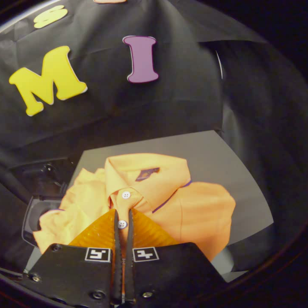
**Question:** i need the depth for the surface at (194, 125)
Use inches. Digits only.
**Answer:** 27.6

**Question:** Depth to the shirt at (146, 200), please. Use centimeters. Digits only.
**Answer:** 13.9

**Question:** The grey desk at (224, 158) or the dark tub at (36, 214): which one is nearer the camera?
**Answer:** grey desk

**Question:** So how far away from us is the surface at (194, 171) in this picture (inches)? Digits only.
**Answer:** 9.4

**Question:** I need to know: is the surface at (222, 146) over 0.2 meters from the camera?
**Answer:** Yes.

